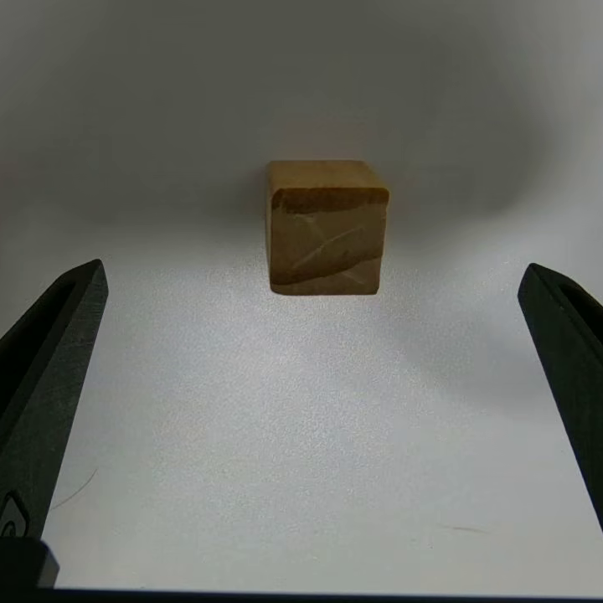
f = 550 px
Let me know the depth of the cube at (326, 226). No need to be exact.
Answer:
12 cm
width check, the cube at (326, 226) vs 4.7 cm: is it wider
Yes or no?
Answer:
no
